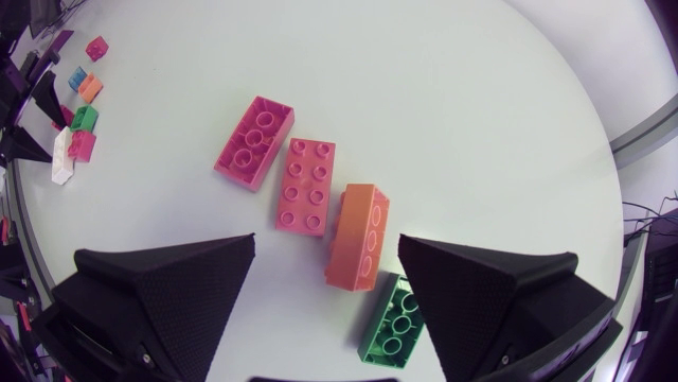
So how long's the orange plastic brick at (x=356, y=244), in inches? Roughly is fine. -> 2 inches
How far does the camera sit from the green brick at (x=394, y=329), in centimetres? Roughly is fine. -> 13 centimetres
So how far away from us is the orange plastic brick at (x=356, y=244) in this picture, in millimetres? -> 125 millimetres
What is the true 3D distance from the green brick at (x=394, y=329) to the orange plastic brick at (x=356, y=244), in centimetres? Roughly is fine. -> 7 centimetres
